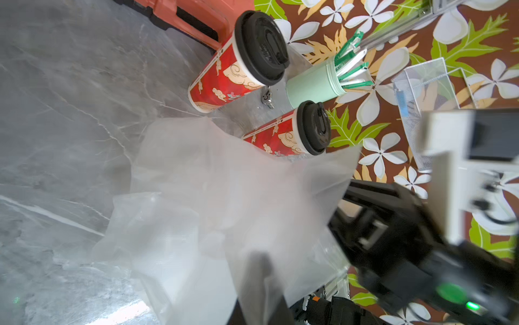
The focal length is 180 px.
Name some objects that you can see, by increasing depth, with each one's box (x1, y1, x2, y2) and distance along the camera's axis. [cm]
1. red paper cup: [188, 11, 289, 113], 21.9 cm
2. red paper cup: [242, 101, 331, 156], 29.1 cm
3. orange plastic crate: [114, 0, 254, 50], 35.0 cm
4. green pen: [335, 51, 355, 72], 46.8 cm
5. light green pen holder: [286, 56, 346, 108], 50.9 cm
6. green pen: [338, 63, 369, 82], 53.4 cm

